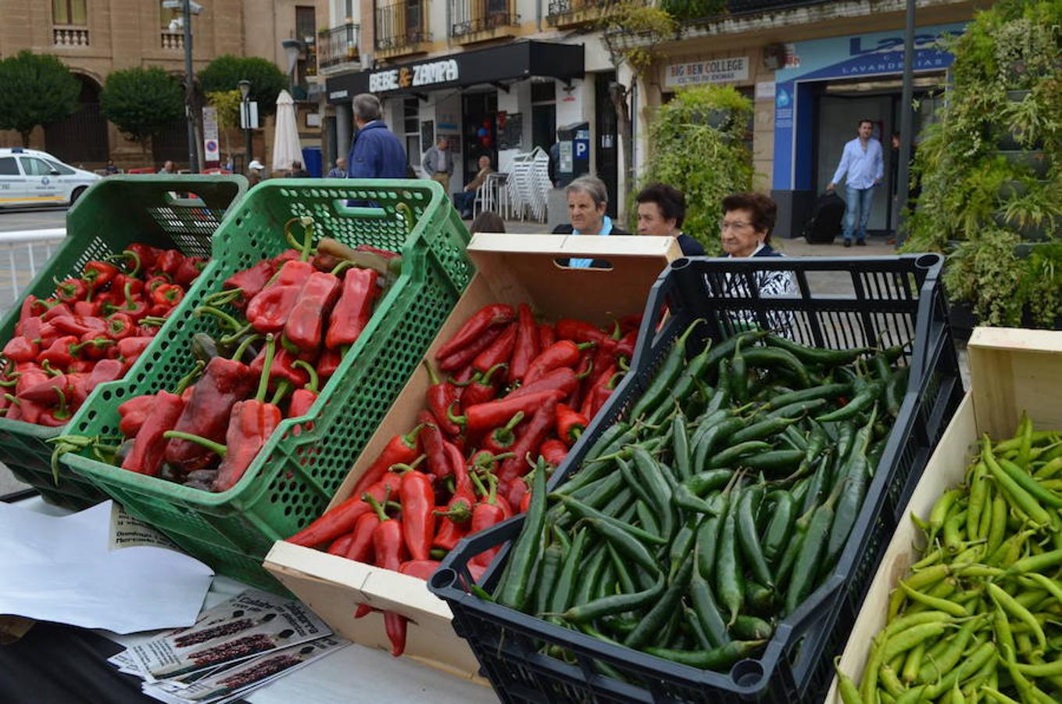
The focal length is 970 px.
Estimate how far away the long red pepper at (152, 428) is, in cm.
280.4
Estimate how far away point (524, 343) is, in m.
3.262
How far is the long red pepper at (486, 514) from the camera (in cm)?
253.9
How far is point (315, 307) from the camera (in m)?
2.982
